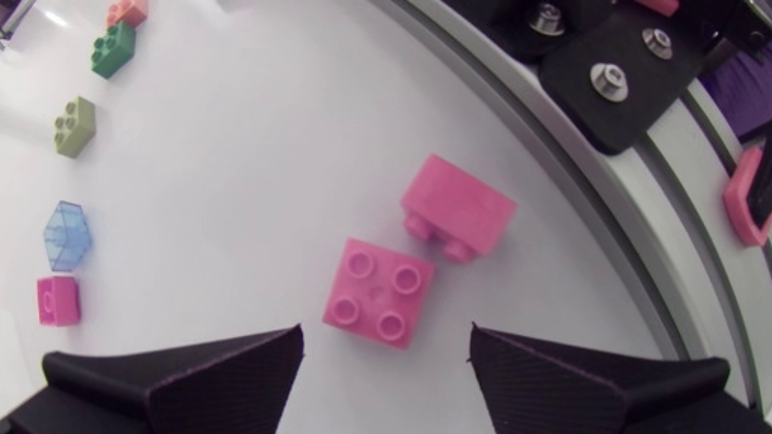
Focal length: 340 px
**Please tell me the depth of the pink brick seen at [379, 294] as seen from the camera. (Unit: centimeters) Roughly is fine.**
12cm.

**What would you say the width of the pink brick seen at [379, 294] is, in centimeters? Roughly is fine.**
3cm.

